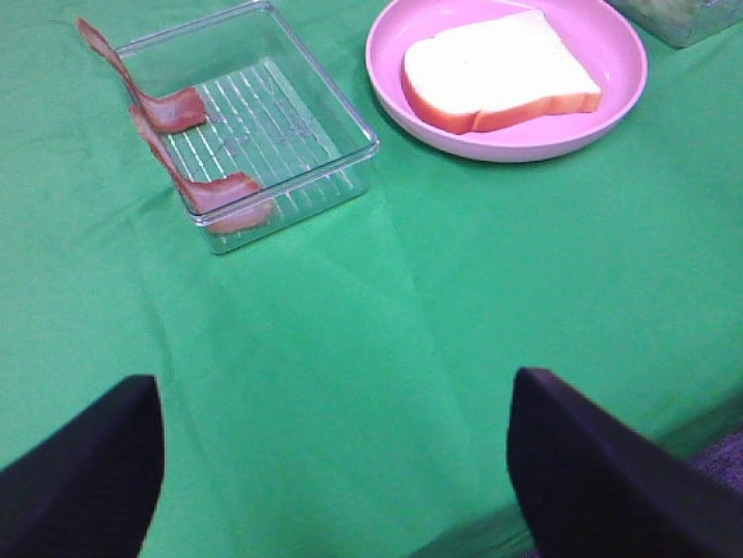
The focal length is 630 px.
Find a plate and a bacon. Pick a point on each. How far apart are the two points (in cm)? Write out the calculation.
Plate: at (597, 34), depth ≈ 51.8 cm
Bacon: at (179, 111), depth ≈ 50.5 cm
Difference across the image ≈ 34.2 cm
Depth difference = 51.8 − 50.5 = 1.3 cm
Total distance = √(difference across the image² + depth difference²) = √(34.2² + 1.3²) = 34.2 cm
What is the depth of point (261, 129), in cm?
49.6
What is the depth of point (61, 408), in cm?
37.2
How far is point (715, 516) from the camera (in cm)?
7.1
